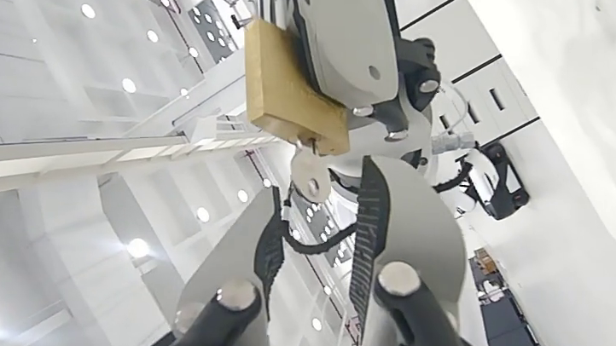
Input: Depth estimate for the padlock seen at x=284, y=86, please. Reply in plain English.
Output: The padlock seen at x=284, y=86 lies at roughly 12.1cm from the camera.
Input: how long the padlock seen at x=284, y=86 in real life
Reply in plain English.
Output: Based on the photo, the length of the padlock seen at x=284, y=86 is estimated at 4.3cm.
